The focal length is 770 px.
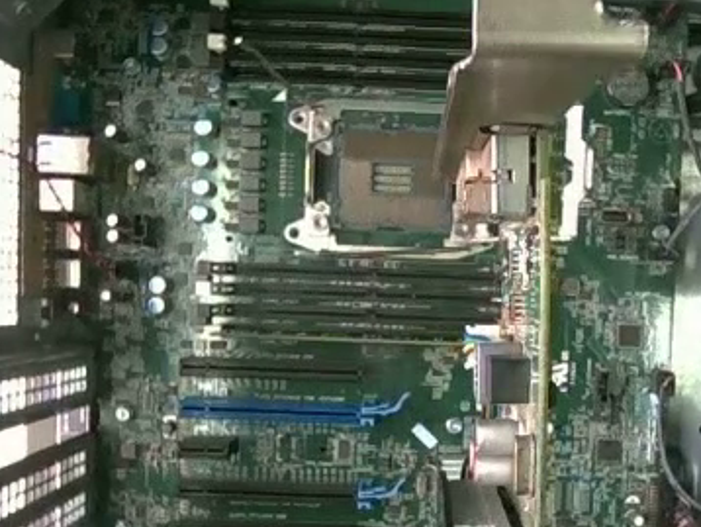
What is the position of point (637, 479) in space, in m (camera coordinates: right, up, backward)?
(0.143, -0.107, -0.364)

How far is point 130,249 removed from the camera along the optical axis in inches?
15.49

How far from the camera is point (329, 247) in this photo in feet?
1.26

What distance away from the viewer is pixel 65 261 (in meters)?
0.38

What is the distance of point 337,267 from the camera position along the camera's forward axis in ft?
1.25

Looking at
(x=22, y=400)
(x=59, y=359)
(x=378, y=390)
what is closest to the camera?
(x=22, y=400)

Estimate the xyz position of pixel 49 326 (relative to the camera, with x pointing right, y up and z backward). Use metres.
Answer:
(-0.139, -0.030, -0.375)

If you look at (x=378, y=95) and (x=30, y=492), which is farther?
(x=378, y=95)

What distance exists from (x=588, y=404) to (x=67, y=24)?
0.31 metres

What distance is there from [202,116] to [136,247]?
7.2cm

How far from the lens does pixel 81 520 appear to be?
37.4 cm

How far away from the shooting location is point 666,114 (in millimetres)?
371

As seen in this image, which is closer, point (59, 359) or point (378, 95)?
point (59, 359)

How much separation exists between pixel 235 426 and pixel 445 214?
0.482 feet

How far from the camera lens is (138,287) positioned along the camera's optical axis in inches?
15.49

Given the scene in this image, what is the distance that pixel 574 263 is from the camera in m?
0.37

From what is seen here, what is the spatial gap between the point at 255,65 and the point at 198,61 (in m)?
0.03

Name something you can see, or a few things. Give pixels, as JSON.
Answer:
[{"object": "gpu", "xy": [529, 51]}]
